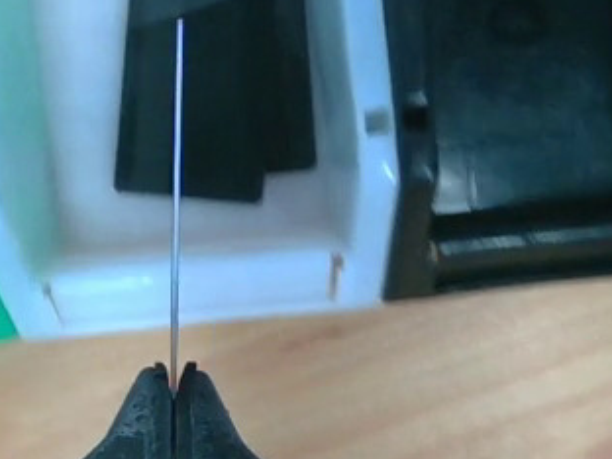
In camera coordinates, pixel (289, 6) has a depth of 12 inches.
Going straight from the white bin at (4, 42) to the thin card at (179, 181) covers 3 inches.
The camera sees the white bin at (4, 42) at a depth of 10 inches.
